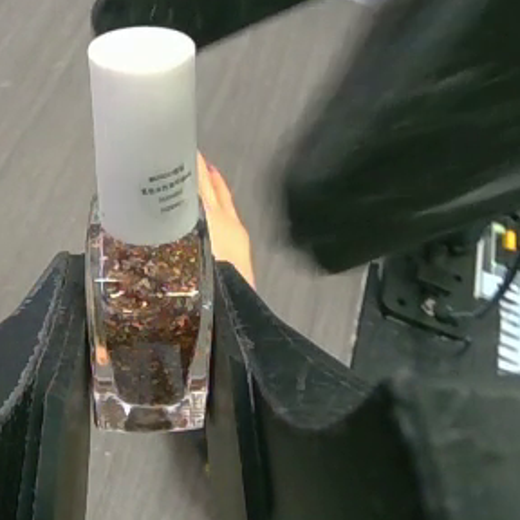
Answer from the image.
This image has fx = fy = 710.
<question>Which of these is longer in real life, the white cap near [139, 64] or the polish bottle near [148, 244]? Format: JSON</question>
<answer>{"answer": "polish bottle"}</answer>
<question>Which way, up or down in the image, would the polish bottle near [148, 244] have to slide to end up at the white cap near [139, 64]? Format: JSON</question>
<answer>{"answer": "up"}</answer>
<question>Does the polish bottle near [148, 244] need to be pushed right or left to be horizontally centred in the photo? Format: JSON</question>
<answer>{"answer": "right"}</answer>
<question>Does the white cap near [139, 64] have to move left or right to be centred horizontally in the picture? Format: JSON</question>
<answer>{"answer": "right"}</answer>
